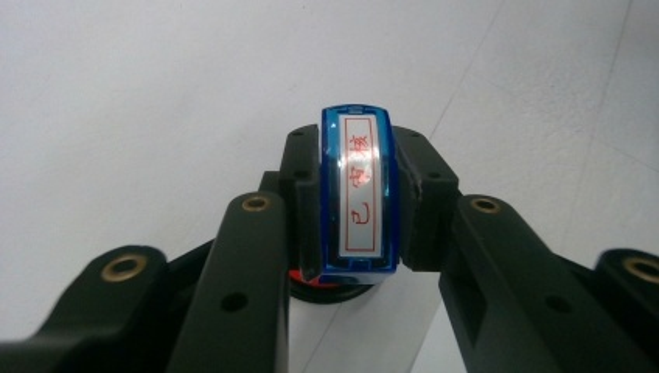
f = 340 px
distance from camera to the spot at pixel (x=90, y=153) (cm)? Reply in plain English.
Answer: 17.2 centimetres.
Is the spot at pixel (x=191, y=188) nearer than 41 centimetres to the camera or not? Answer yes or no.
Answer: yes
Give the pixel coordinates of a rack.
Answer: I don't see a rack.
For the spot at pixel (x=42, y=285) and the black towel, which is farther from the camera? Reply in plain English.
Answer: I can't see the black towel here.
